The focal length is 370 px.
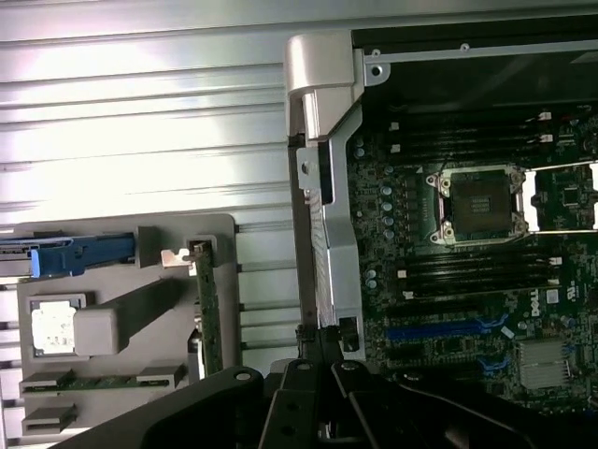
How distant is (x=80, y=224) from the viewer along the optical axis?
1.199ft

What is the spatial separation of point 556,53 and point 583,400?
0.336m

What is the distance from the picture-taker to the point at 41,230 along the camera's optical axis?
36.4cm

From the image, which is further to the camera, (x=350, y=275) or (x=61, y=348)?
(x=61, y=348)

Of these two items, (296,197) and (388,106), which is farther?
(296,197)

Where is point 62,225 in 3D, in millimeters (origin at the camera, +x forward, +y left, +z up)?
(366, 237, 3)

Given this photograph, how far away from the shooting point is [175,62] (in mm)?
364

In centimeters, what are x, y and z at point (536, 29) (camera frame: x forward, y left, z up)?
(20.7, -13.6, 11.3)

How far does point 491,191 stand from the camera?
35.2cm

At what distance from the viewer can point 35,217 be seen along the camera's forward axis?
370 mm

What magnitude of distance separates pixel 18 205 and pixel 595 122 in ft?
1.904

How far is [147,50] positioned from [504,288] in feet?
1.387

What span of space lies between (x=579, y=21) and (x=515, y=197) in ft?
0.558

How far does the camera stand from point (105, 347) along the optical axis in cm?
22.6

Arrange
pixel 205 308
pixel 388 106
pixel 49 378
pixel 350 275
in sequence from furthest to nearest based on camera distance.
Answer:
pixel 49 378 > pixel 388 106 > pixel 205 308 > pixel 350 275

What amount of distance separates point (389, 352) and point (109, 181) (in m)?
0.326

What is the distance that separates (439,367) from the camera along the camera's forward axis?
358 mm

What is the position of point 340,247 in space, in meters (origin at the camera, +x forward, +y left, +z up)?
(0.203, -0.023, -0.010)

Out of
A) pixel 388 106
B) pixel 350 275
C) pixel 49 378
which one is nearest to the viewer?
pixel 350 275

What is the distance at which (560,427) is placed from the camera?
0.077 m

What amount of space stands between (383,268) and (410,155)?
111 millimetres

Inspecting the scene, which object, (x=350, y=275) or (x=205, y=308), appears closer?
(x=350, y=275)

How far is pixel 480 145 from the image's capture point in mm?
351
